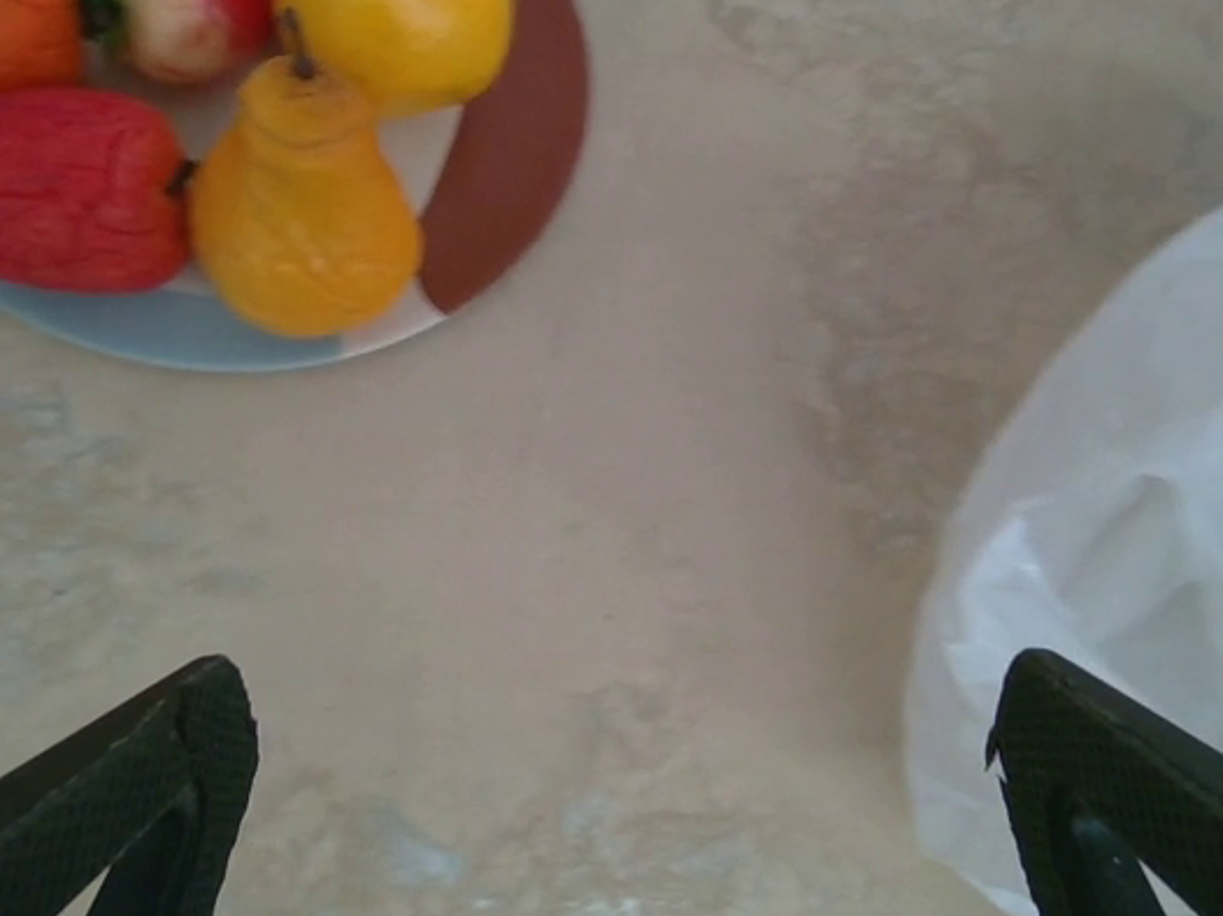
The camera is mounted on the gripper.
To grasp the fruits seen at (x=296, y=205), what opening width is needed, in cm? 6 cm
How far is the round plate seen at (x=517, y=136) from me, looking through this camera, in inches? 14 in
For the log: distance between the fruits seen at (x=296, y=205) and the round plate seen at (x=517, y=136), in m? 0.12 m
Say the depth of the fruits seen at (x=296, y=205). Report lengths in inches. 10 in
